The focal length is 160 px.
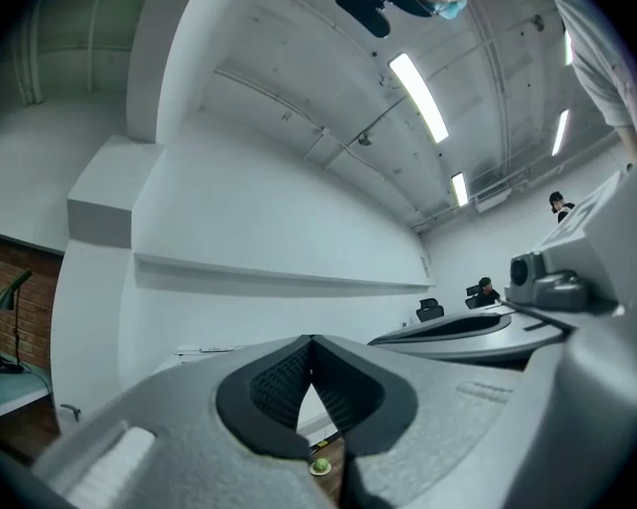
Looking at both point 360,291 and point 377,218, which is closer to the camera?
point 360,291

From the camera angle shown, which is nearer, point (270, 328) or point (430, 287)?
point (270, 328)

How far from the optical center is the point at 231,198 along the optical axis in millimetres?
1099

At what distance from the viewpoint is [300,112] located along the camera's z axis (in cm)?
143.9

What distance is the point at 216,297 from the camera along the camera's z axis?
0.937 m

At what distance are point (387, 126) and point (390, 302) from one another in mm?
2450

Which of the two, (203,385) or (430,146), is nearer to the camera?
(203,385)

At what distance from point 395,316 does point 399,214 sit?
2.256 m

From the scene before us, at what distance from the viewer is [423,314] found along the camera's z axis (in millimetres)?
2276

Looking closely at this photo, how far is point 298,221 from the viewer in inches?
57.59

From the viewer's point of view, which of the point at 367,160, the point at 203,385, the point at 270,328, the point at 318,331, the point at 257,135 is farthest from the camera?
the point at 367,160

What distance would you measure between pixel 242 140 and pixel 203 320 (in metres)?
1.637

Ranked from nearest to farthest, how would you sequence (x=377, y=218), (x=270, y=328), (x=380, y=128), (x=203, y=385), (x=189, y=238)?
(x=203, y=385)
(x=189, y=238)
(x=270, y=328)
(x=380, y=128)
(x=377, y=218)

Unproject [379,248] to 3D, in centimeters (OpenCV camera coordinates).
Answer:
(88.8, -8.8, 231.4)

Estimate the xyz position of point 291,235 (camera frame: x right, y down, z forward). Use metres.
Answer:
(-0.225, -0.158, 1.338)

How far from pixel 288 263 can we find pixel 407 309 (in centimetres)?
233.2

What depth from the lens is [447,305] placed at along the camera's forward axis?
3364 mm

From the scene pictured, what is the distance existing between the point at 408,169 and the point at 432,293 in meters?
2.997

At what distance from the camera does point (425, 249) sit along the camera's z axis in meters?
4.126

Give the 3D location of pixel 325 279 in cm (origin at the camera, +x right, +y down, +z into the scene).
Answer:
(5.9, 22.3, 147.5)

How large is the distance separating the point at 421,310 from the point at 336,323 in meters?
1.745

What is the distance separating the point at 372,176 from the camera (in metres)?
2.405

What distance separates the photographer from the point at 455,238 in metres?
3.508
